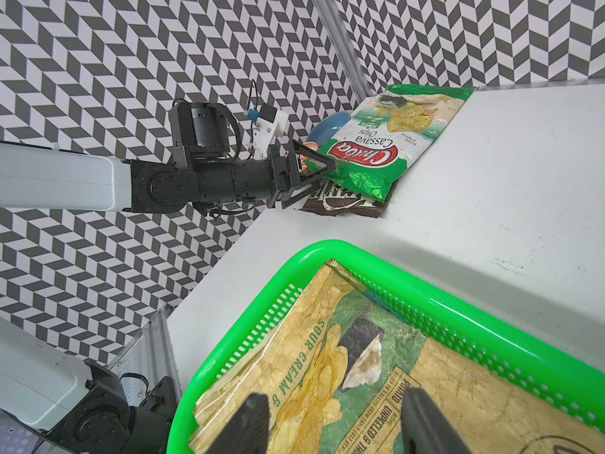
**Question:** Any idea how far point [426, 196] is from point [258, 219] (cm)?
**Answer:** 36.7 cm.

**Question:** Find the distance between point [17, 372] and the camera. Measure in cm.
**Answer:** 28.1 cm.

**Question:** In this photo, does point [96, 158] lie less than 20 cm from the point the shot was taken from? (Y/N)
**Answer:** N.

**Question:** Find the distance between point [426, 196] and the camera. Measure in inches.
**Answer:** 15.9 in.

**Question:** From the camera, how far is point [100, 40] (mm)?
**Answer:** 485 mm.

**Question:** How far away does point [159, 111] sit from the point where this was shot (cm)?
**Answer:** 55.2 cm.

